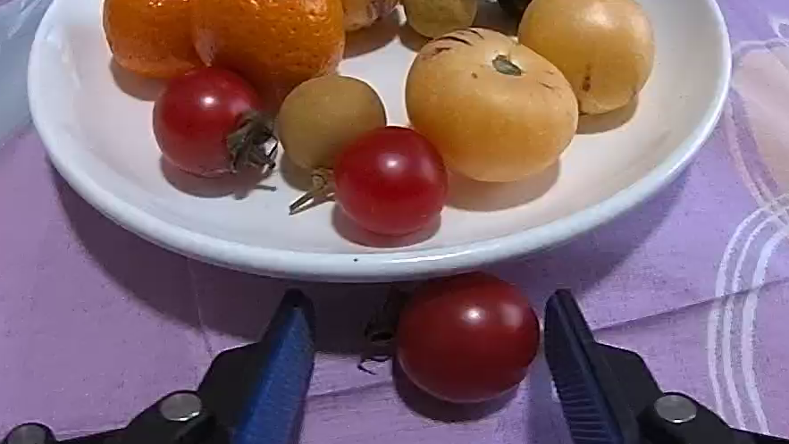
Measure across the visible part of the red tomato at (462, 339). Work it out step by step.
Physical span ≈ 3.1 cm
Edge pixels: (395, 339), (540, 339)
Span in pixels = 540 − 395 = 145 px
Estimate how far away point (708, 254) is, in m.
0.150
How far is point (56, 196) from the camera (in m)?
0.155
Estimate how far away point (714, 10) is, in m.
0.177
